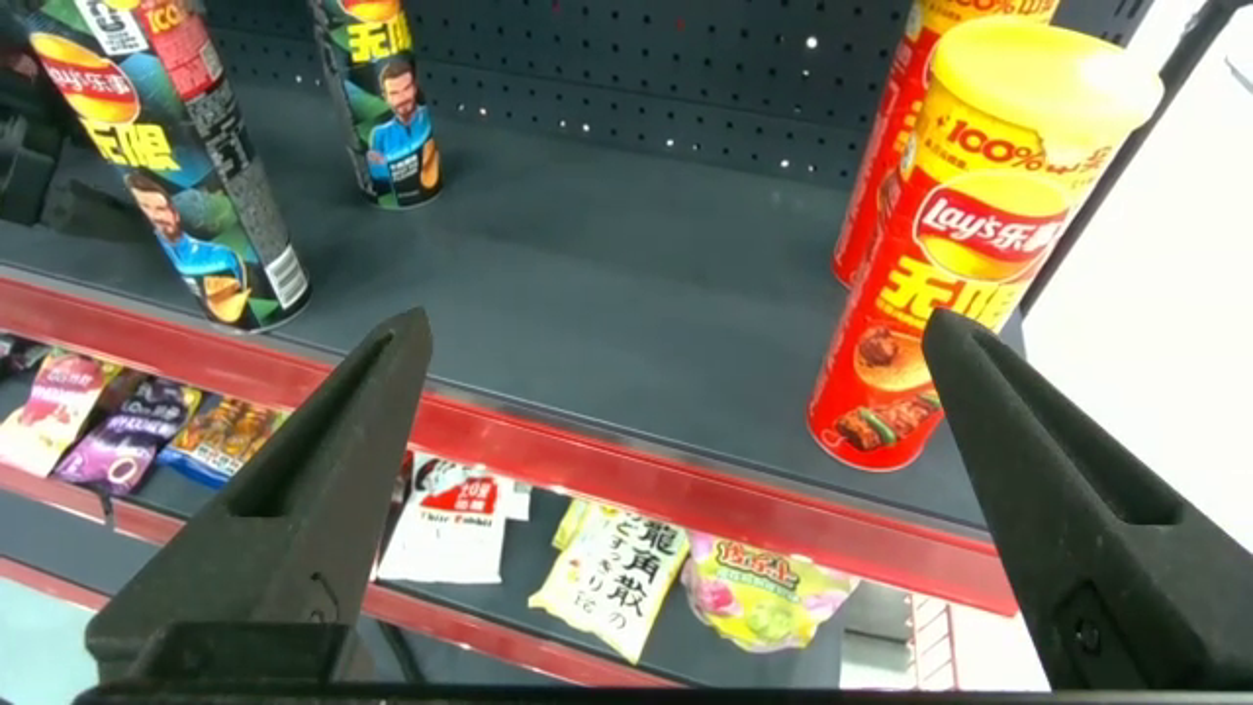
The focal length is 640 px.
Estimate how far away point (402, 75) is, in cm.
42.2
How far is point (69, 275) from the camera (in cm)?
43.3
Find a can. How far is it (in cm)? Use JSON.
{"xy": [124, 49], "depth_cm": 26.7}
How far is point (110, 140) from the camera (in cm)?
29.7
